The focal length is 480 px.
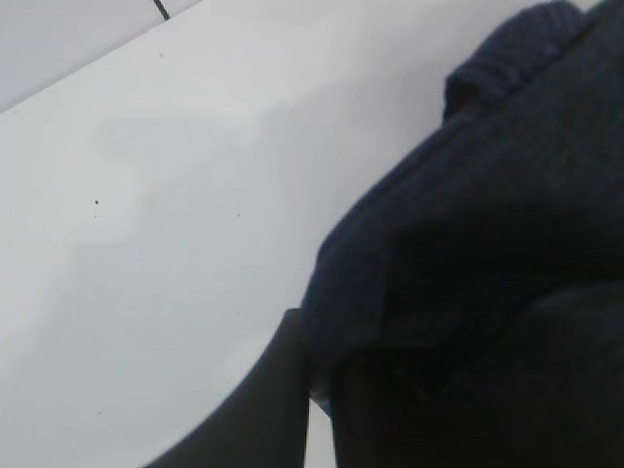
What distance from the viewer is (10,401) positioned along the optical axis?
9.01 inches

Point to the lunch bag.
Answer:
[487,245]

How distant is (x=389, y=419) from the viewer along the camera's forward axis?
0.073 metres

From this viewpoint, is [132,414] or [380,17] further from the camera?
[380,17]

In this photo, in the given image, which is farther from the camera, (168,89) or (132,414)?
(168,89)

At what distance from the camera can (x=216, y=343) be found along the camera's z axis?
22.5 cm

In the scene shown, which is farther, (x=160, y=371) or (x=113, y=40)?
(x=113, y=40)

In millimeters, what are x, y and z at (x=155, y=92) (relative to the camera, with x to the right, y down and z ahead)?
(-101, -81, 304)

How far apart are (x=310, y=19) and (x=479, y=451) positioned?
11.58 inches

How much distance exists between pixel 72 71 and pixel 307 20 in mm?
162

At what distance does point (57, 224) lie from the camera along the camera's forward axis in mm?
270

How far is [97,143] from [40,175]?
1.50 inches

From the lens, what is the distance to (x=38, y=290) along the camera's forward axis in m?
0.253

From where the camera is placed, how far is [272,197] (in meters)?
0.255

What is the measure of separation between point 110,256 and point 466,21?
24.3 cm

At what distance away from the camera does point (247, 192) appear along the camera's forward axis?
0.259 meters

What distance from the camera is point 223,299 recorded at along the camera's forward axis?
0.768ft

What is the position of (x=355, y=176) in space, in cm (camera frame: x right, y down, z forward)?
(2.1, -2.3, 25.2)
